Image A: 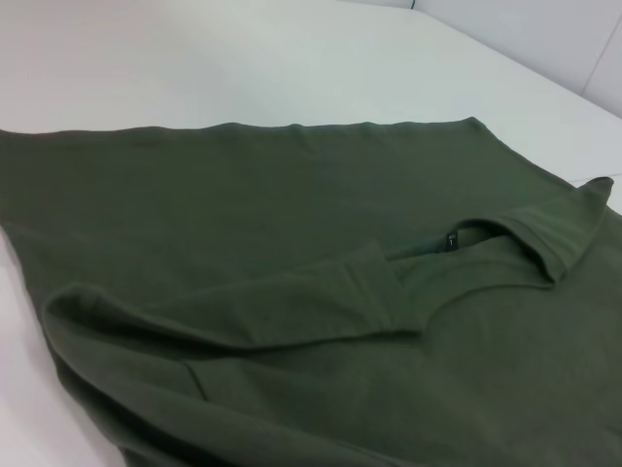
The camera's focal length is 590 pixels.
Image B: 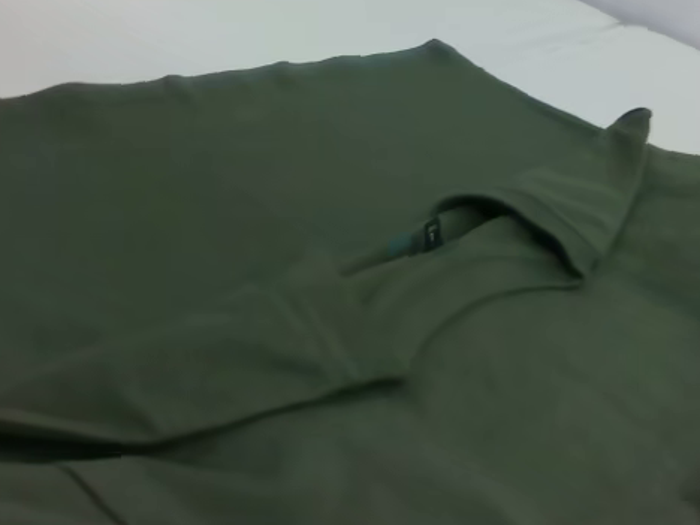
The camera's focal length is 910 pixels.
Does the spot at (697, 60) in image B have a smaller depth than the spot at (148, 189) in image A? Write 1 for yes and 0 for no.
0
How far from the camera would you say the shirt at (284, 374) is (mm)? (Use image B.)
~344mm.
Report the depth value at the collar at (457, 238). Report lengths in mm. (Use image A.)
~452mm.
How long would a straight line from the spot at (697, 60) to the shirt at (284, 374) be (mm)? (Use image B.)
~658mm.
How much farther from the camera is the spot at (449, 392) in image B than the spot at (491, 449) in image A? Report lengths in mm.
72mm.
